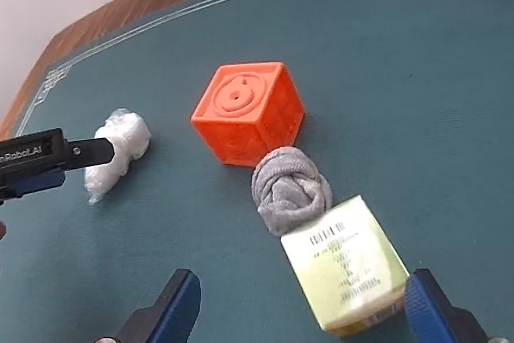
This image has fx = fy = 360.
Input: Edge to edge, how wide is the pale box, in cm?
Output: approx. 4.5 cm
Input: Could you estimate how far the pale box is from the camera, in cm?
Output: approx. 15.4 cm
